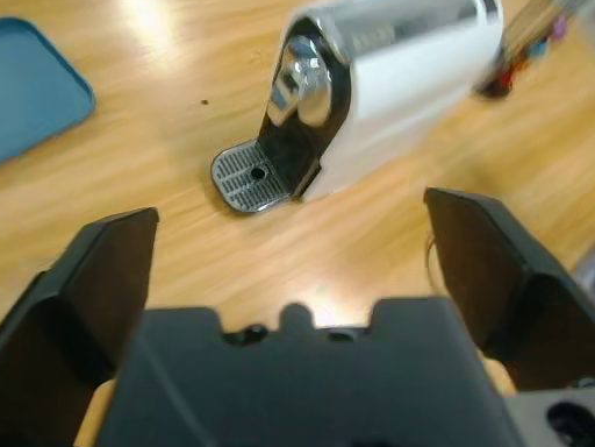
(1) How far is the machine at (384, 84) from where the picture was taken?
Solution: The depth is 269 millimeters.
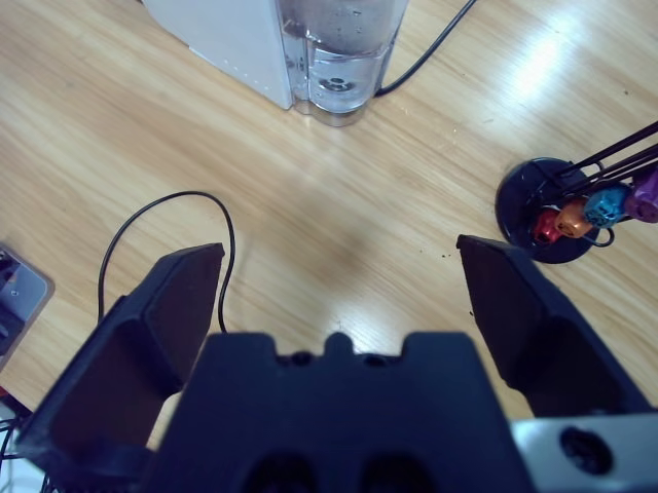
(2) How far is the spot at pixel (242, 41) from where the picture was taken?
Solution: The depth is 250 millimeters.
